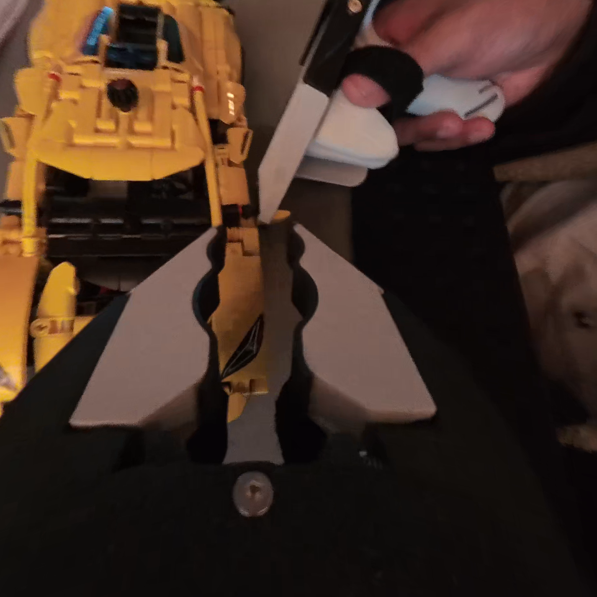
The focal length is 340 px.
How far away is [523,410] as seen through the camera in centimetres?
20.2

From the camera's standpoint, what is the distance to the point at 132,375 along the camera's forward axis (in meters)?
0.07

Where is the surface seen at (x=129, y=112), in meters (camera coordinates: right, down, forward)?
(-0.077, -0.085, 0.135)

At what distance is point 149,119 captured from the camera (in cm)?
13.8

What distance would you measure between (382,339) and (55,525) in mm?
69

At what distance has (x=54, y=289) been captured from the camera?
0.415ft

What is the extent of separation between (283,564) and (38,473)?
4.2 cm

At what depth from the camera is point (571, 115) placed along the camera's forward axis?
0.670 ft

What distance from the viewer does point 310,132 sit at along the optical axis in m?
0.15

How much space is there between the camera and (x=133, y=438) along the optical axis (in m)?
0.06

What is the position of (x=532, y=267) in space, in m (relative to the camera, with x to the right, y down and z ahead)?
(0.149, -0.023, 0.239)

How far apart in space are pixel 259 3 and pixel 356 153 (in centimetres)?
23.1

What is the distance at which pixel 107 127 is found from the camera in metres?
0.13

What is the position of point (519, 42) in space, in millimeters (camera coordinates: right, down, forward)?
(103, -122, 159)

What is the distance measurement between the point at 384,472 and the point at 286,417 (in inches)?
5.49

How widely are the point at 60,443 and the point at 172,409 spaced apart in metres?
0.02

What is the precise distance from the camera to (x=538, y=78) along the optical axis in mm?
185
